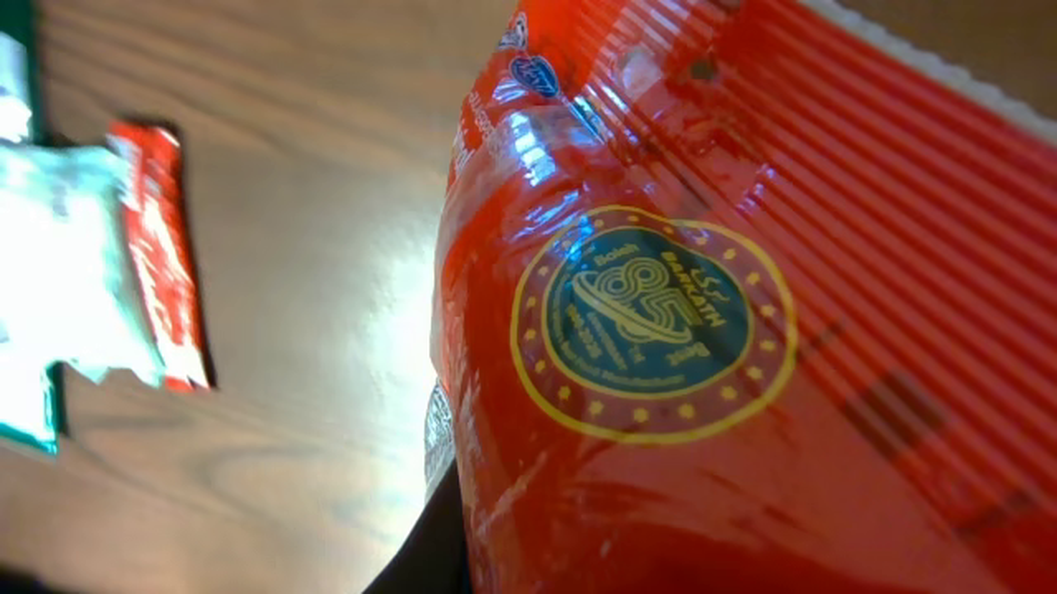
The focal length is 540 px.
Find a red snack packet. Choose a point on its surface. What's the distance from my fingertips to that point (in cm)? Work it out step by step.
Where the fingertips would meet: at (522, 491), depth ≈ 9.5 cm
Red snack packet: at (144, 142), depth ≈ 26.5 cm
Forward = object depth - fingertip depth = 26.5 - 9.5 = 17.0 cm
Right of the fingertips ≈ -18.9 cm
Down from the fingertips ≈ -11.1 cm
Distance = √(forward² + right² + down²) = √(17.0² + (-18.9)² + (-11.1)²) = 27.7 cm
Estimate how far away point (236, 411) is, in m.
0.330
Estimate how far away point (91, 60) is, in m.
0.262
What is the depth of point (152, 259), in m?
0.285
